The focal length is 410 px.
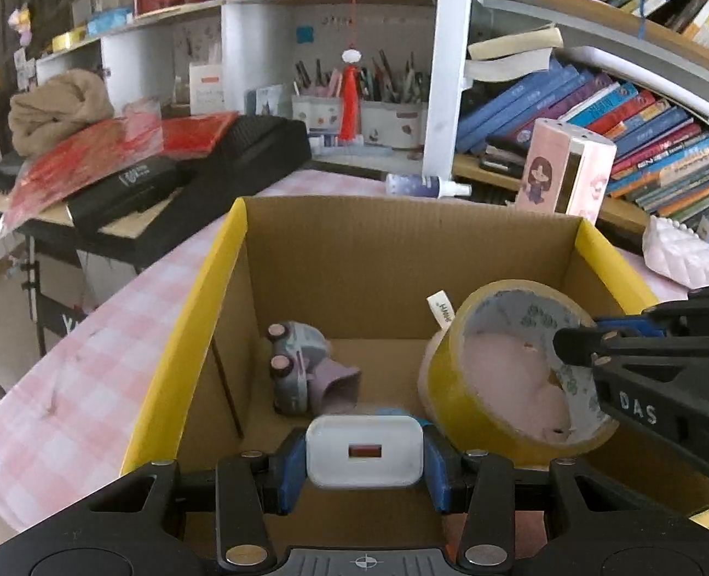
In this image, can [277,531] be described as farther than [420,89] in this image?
No

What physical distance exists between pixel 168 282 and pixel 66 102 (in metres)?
0.753

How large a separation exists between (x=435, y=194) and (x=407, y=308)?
0.946 feet

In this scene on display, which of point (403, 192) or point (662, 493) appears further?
point (403, 192)

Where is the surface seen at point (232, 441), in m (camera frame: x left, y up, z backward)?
(0.069, -0.084, -0.209)

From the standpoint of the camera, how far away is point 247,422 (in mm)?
241

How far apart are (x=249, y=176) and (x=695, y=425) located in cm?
56.2

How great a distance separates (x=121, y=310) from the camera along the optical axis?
33.5cm

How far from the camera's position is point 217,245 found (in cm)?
19.7

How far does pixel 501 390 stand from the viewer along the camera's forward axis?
0.195m

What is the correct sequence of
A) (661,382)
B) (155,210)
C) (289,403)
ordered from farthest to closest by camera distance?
(155,210) > (289,403) > (661,382)

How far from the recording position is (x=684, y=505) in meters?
0.125

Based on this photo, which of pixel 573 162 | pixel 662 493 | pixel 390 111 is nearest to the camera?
pixel 662 493

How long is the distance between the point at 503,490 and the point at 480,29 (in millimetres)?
801

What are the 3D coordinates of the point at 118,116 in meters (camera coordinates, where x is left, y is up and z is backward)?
(0.568, 0.433, -0.811)

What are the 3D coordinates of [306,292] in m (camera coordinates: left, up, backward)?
(0.033, -0.003, -0.281)

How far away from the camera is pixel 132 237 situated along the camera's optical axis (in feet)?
1.425

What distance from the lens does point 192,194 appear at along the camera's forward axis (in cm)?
48.6

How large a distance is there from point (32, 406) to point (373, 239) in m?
0.292

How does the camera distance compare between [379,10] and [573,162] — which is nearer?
[573,162]

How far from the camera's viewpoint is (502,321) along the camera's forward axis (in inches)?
7.78

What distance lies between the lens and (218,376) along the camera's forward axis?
0.190 metres

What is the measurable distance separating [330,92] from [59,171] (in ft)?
1.724
